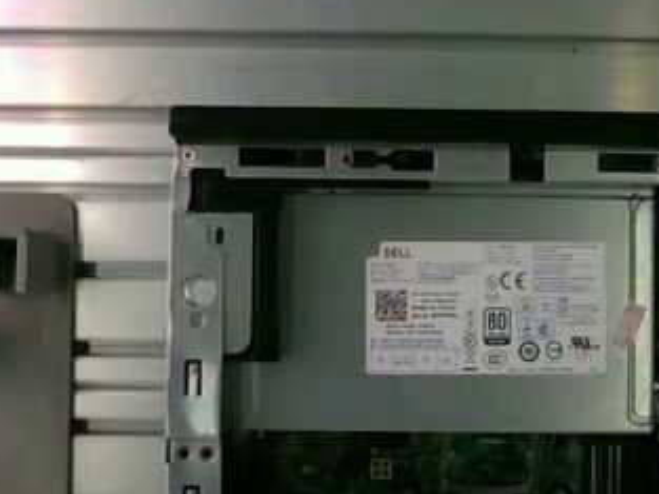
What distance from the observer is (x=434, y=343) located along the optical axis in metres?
0.268

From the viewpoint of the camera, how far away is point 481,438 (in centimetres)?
41.1

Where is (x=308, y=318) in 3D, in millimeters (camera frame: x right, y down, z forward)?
(-7, 23, 267)

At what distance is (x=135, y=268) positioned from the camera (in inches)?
16.73

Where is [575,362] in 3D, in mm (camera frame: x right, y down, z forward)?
(79, 37, 269)

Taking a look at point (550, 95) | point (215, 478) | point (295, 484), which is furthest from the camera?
point (550, 95)

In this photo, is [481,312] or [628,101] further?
[628,101]

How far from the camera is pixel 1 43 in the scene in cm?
42.8

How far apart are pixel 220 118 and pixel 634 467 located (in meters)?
0.277

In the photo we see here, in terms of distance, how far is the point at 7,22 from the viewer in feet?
1.404

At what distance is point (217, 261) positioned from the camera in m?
0.254

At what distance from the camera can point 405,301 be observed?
0.880 feet

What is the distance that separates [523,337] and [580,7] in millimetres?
235

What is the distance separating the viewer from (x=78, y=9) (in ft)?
1.407

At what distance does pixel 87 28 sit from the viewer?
1.406 feet

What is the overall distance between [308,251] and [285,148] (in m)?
0.034

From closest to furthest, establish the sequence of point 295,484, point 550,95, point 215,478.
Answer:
1. point 215,478
2. point 295,484
3. point 550,95

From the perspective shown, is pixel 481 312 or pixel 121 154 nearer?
pixel 481 312

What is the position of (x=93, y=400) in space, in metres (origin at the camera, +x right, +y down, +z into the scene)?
(-0.120, 0.078, 0.422)

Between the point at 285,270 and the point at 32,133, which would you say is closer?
the point at 285,270

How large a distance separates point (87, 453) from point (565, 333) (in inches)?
10.30

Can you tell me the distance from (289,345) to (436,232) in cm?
6.0

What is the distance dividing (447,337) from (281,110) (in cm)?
8.9
